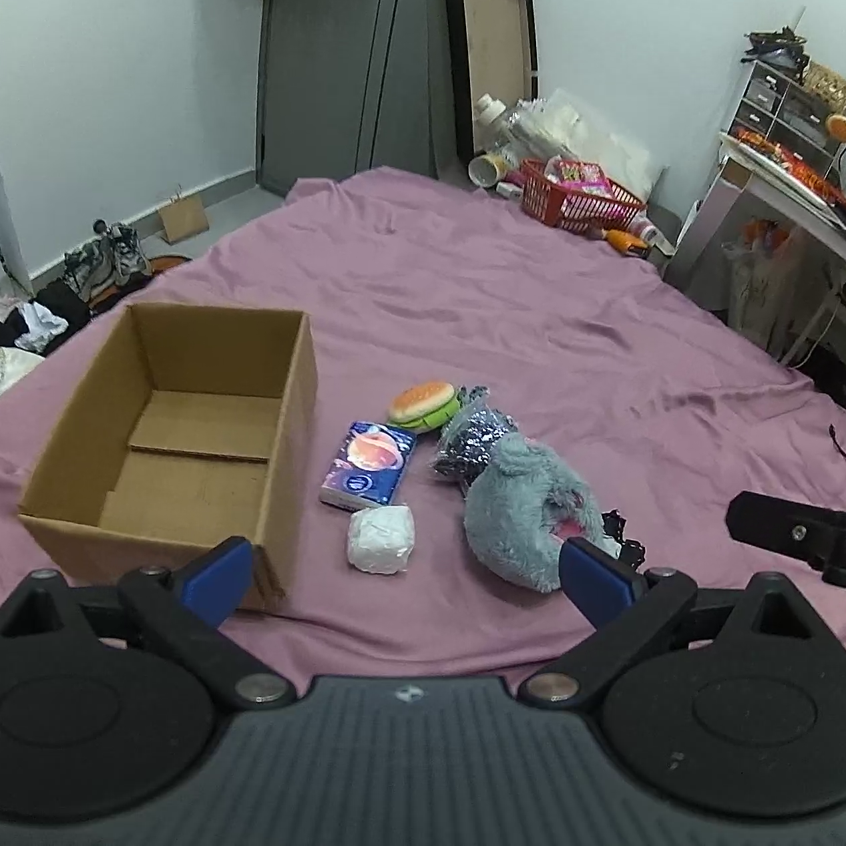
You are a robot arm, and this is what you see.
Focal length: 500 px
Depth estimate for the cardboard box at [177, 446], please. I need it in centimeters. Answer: 35.0 cm, roughly.
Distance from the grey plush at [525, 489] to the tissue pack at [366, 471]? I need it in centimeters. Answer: 11.3 cm or so.
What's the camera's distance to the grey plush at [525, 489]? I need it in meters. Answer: Its depth is about 0.279 m.
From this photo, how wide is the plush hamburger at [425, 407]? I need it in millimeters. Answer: 54 mm or so.
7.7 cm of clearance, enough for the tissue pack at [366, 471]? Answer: Yes.
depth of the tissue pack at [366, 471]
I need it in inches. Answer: I'd say 13.3 in.
